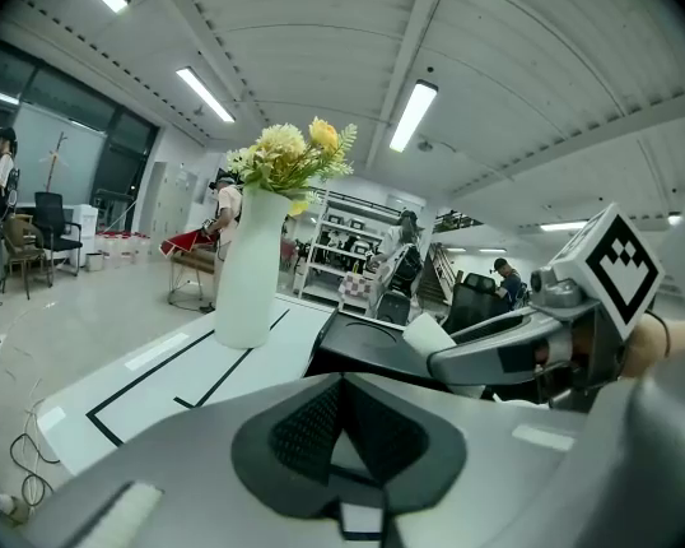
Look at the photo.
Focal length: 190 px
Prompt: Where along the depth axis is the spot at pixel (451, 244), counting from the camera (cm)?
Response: roughly 478.3 centimeters

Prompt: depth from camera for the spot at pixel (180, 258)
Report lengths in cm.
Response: roughly 314.1 centimeters

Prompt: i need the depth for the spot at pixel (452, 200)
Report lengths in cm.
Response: roughly 358.6 centimeters

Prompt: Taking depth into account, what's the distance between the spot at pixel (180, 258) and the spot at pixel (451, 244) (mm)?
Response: roughly 6391 millimeters

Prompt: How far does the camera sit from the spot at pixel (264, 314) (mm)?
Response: roughly 277 millimeters

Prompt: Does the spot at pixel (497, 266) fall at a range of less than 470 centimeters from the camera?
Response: yes

